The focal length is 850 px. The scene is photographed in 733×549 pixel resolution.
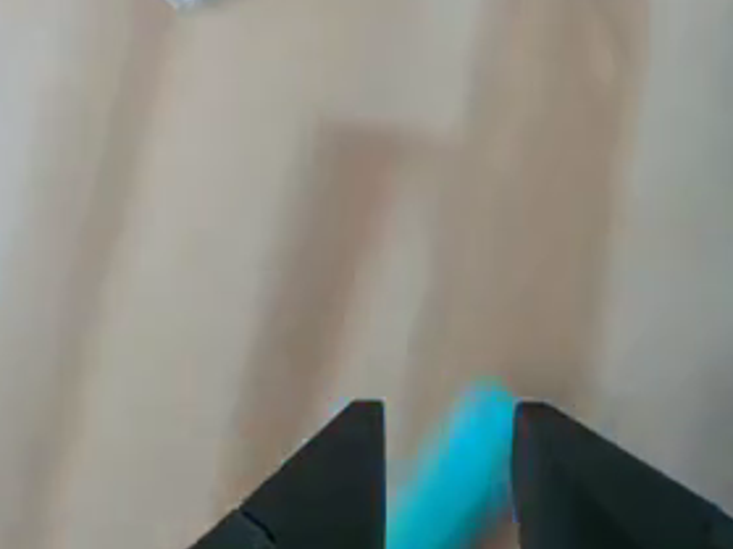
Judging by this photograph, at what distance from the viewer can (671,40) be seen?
218 millimetres

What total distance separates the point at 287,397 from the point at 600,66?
0.390ft

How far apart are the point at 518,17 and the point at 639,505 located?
7.08 inches

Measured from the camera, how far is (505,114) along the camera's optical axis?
0.225 meters

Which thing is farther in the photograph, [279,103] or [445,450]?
[279,103]

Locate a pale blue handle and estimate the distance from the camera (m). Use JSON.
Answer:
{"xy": [429, 516], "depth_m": 0.200}

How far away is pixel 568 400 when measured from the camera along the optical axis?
0.207 m

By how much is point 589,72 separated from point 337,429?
0.157 meters

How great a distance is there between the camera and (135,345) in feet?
0.780

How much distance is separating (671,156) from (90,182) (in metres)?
0.162

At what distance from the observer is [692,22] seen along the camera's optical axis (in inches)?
8.57

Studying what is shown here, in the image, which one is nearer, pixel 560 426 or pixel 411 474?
pixel 560 426

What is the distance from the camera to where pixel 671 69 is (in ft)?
0.711

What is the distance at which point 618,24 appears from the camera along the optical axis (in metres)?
0.222

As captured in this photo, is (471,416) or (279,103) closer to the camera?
(471,416)

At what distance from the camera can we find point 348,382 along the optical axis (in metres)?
0.221

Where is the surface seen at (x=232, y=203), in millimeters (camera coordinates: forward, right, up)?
(239, -37, 20)

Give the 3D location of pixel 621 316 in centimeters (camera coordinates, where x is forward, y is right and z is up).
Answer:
(20.8, 6.3, -1.0)
